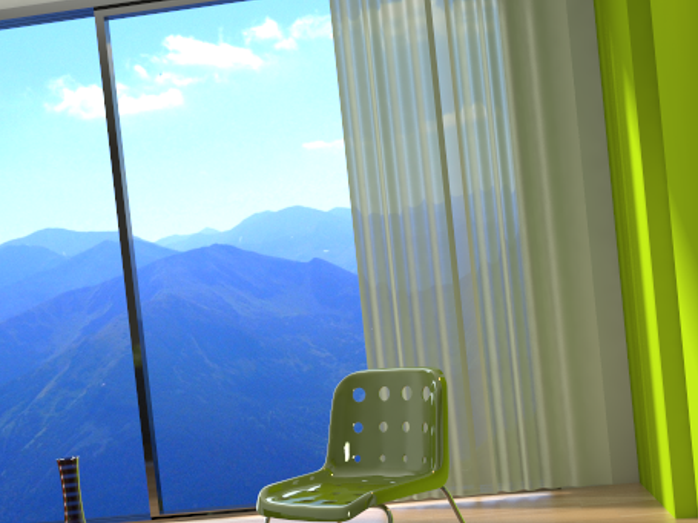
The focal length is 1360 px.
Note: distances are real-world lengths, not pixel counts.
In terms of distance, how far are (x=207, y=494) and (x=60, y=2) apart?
7012 mm

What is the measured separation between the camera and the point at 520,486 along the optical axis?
612 cm

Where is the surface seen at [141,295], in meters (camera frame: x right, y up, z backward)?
(-1.91, -0.31, -12.46)

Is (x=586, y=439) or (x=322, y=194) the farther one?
(x=322, y=194)

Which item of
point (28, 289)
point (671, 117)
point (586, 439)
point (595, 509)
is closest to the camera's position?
point (671, 117)

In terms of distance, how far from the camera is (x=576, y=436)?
19.9ft

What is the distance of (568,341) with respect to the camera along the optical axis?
19.9 feet

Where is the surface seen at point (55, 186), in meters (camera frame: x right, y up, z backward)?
(-2.69, 0.69, -12.36)

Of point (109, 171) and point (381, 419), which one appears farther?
point (109, 171)

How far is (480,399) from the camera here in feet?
20.0

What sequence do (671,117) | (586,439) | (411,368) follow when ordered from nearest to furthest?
(411,368), (671,117), (586,439)

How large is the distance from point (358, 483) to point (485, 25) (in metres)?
2.56

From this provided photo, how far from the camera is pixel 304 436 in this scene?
1250 centimetres

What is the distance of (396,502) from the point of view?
6239 millimetres

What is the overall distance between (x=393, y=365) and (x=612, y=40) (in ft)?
5.47

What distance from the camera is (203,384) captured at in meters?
12.5

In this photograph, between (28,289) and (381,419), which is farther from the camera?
(28,289)

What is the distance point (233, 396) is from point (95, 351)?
4.40 ft

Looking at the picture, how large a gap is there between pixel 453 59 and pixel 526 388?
149 cm

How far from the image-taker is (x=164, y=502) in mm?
12444

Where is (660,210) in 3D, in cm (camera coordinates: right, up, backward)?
(117, 19, -531)

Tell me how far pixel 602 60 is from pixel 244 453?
7.21m

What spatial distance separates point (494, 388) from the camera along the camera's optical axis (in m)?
6.12
